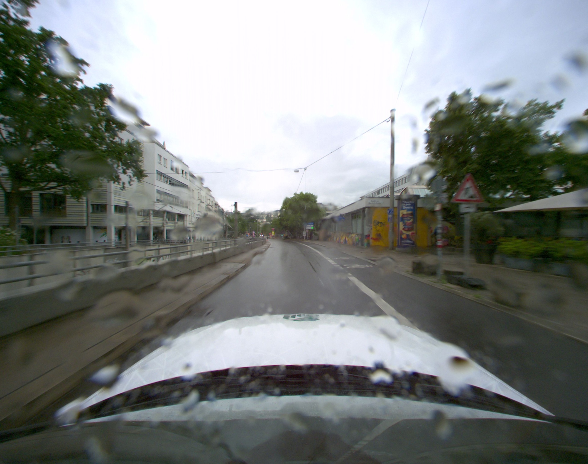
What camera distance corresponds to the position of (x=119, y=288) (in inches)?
191

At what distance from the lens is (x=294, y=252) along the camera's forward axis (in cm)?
1798

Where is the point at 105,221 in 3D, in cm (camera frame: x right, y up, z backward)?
(-2600, 129, -2969)

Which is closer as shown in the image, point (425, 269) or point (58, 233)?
point (425, 269)

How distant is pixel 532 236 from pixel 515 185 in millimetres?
9404

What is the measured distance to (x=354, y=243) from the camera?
977 inches

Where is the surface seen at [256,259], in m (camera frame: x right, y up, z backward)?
(-2.57, -1.76, -13.53)

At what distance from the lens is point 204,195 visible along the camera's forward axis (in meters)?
71.3

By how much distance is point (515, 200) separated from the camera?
17181 mm

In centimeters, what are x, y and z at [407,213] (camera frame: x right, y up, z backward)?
(786, 121, -1575)

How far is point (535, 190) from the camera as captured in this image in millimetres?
14450

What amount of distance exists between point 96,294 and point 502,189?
19.7m

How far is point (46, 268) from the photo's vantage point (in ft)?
35.8

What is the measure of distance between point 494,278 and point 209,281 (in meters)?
8.62

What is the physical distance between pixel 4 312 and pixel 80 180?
26.4m

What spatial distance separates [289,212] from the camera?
59.2m

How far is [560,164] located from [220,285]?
66.2ft

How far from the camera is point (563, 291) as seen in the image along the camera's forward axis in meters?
5.35

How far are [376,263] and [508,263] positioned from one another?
491 centimetres

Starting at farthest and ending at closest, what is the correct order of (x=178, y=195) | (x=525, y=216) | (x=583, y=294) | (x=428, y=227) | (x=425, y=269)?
(x=178, y=195) → (x=525, y=216) → (x=428, y=227) → (x=425, y=269) → (x=583, y=294)

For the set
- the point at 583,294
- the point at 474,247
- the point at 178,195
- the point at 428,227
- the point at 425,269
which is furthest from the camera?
the point at 178,195

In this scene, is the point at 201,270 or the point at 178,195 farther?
the point at 178,195

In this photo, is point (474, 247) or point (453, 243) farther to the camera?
point (453, 243)
